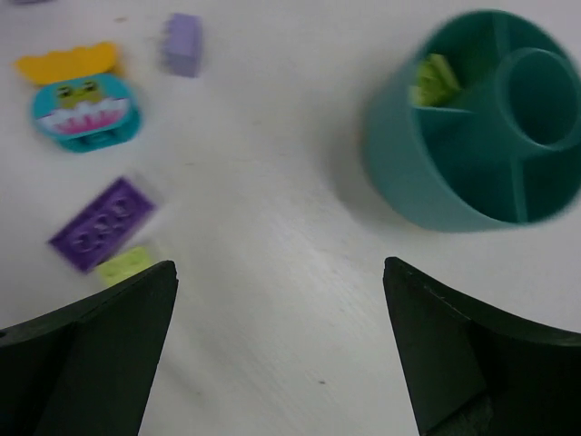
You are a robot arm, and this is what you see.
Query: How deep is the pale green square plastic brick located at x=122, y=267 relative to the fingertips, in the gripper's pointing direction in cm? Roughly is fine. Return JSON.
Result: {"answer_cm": 5}
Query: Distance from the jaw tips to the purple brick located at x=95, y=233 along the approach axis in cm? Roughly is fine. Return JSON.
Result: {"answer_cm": 6}
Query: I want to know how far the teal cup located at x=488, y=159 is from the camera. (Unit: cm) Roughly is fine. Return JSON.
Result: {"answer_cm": 23}
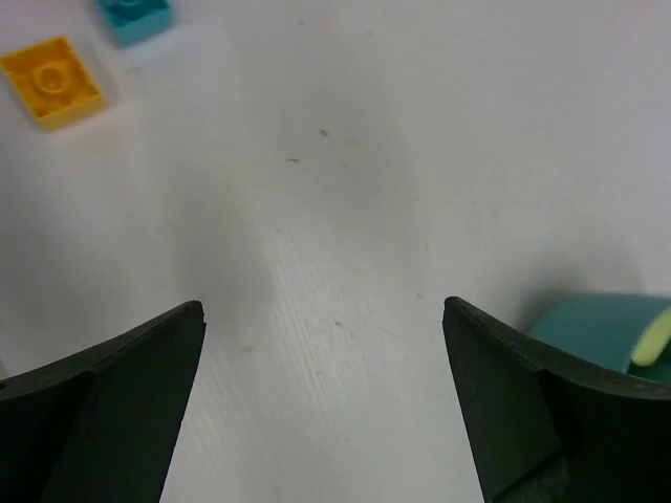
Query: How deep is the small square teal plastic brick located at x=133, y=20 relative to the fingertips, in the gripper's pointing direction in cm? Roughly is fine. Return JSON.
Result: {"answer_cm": 15}
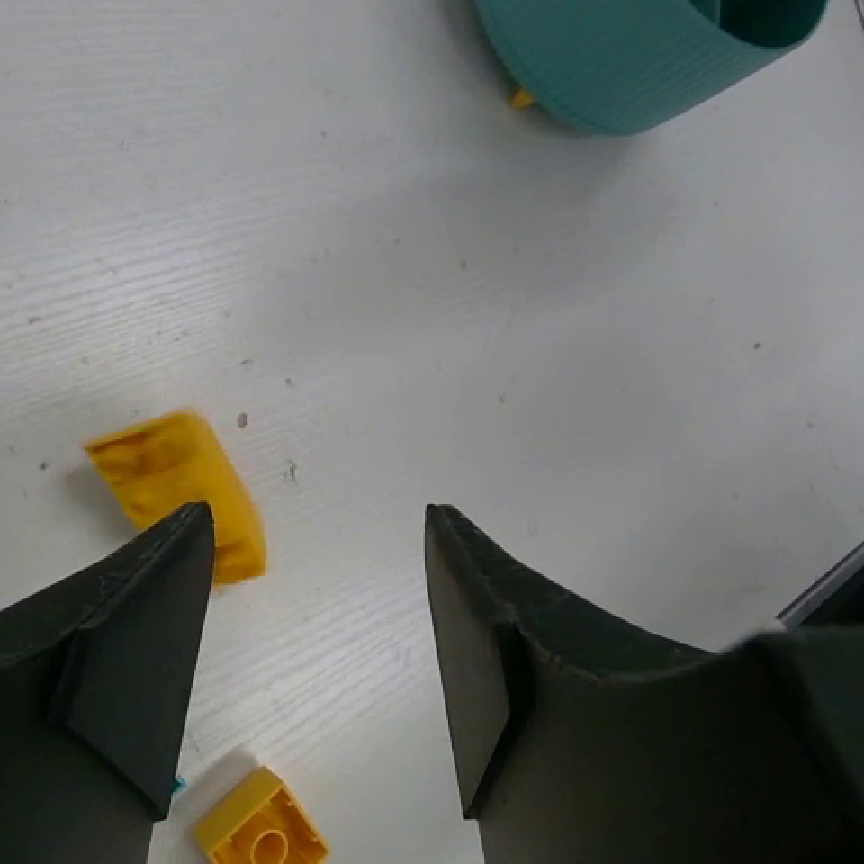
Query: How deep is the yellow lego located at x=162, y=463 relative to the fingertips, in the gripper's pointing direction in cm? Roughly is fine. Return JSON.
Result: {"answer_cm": 5}
